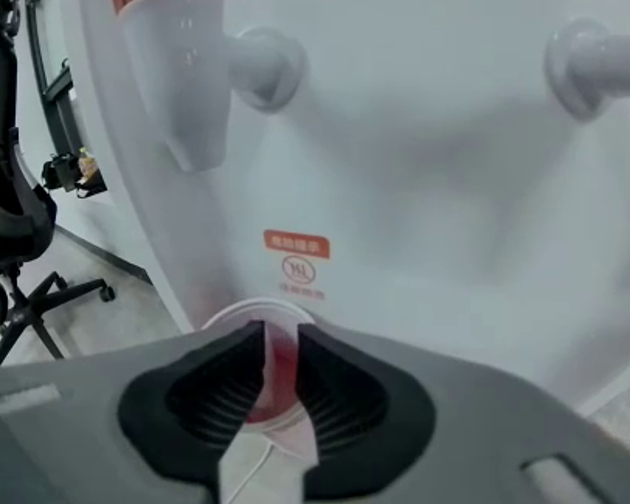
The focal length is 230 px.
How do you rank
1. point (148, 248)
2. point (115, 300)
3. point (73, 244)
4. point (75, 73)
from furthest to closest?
point (73, 244) → point (115, 300) → point (148, 248) → point (75, 73)

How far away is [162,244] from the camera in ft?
0.368

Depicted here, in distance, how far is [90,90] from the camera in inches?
2.27

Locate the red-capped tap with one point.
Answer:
(171,34)

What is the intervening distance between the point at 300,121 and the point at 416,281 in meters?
0.081

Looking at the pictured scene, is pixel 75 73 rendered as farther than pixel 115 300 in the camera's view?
No

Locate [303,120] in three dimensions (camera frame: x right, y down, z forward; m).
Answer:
(-0.003, -0.047, 0.075)

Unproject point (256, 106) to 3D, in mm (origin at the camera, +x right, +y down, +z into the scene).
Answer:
(-21, -55, 76)

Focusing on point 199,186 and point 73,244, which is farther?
point 73,244

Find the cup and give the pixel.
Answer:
[242, 317]

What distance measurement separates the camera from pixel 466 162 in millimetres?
67

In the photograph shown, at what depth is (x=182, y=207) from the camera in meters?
0.105

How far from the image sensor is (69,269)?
92.6 cm

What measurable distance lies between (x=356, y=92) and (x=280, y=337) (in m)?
0.140

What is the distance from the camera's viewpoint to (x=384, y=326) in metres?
0.122

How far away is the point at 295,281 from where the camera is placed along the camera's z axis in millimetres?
126

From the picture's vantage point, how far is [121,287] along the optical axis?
0.856m
